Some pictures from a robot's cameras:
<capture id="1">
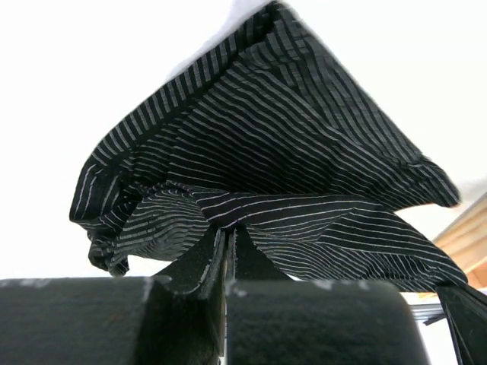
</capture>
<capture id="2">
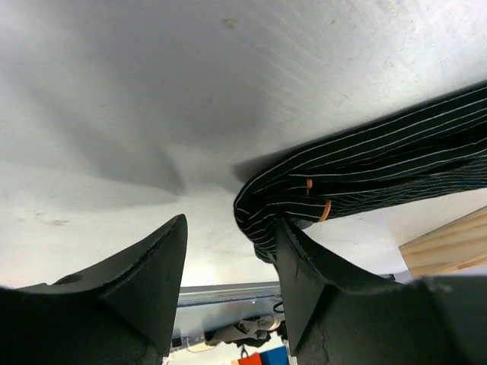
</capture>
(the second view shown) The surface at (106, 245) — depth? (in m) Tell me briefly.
It's roughly 0.192 meters from the lens.
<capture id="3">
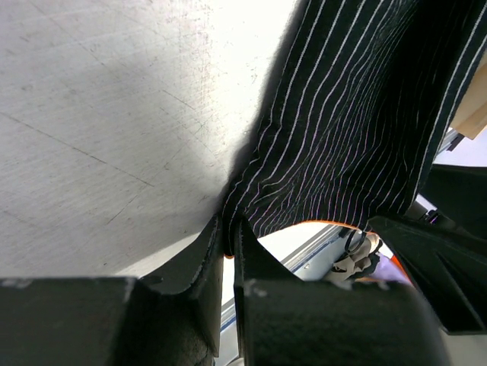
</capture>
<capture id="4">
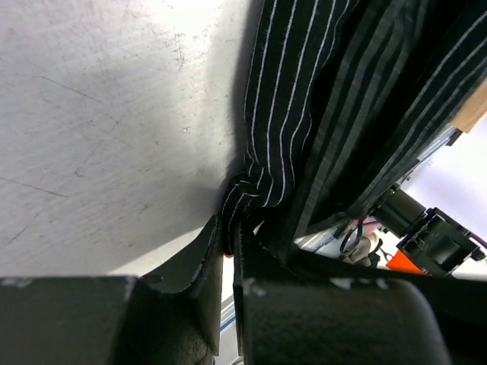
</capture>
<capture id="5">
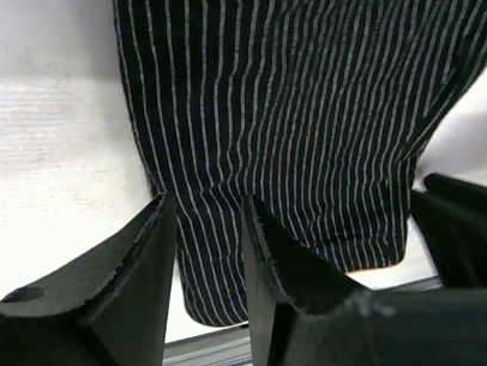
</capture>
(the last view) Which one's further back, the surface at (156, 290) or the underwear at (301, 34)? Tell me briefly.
My answer is the underwear at (301, 34).
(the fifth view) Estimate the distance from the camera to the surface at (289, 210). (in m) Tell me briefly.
It's about 0.255 meters away.
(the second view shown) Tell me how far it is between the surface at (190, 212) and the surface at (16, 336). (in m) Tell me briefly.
It's about 0.135 meters.
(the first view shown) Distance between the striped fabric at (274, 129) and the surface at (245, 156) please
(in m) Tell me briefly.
~0.026 meters
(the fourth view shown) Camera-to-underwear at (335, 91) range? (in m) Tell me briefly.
It's roughly 0.096 meters from the lens.
